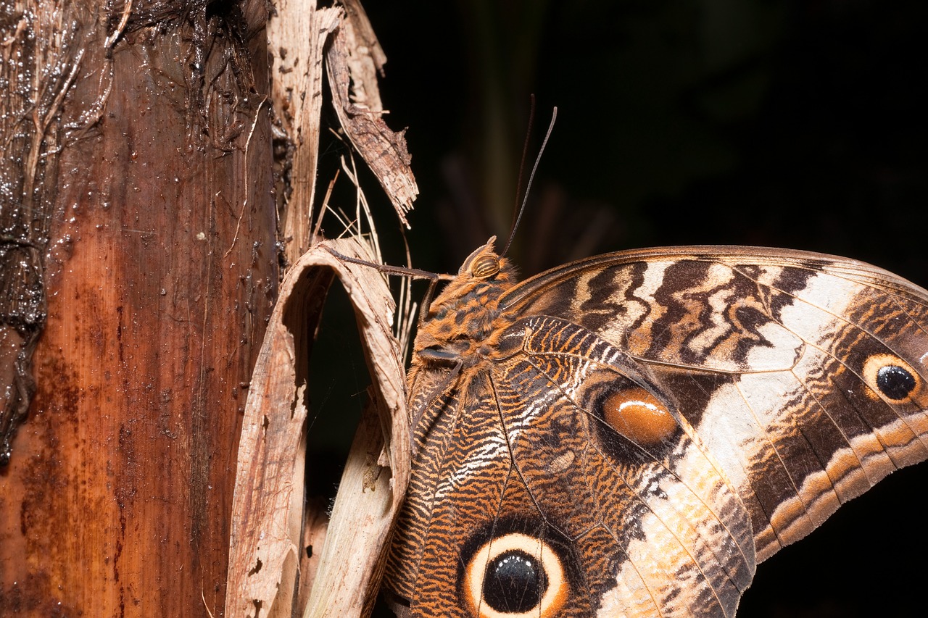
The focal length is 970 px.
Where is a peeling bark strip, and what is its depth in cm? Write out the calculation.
Position in the image: (368, 111)
Endpoints: (341, 26), (407, 227)
Apparent size = sqrt((407 - 341)**2 + (227 - 26)**2) = 212 px
Real size ~ 3.2 cm
Depth = focal length * real size / apparent size = 970 * 3.2 / 212 = 14.6 cm
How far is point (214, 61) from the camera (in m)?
0.12
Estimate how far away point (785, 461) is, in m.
0.15
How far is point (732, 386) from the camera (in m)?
0.15
